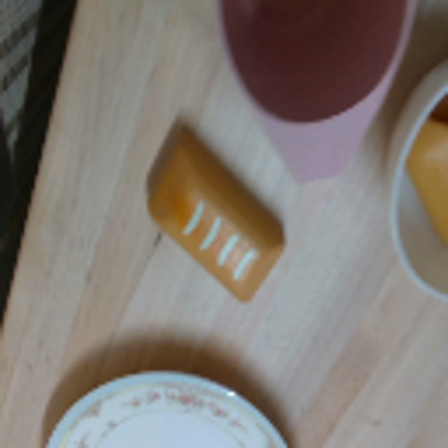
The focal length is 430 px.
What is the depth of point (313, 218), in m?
0.320
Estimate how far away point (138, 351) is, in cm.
37.6
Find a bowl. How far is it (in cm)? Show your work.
Position in the image: (148, 411)
Opposite edges: (71, 411), (257, 411)
Size in pixels = 257 − 71 = 186 px
Physical size ≈ 15.7 cm
Distance = focal length × physical size ÷ size in pixels = 430 × 15.7 ÷ 186 = 36.3 cm
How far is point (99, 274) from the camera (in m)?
0.349
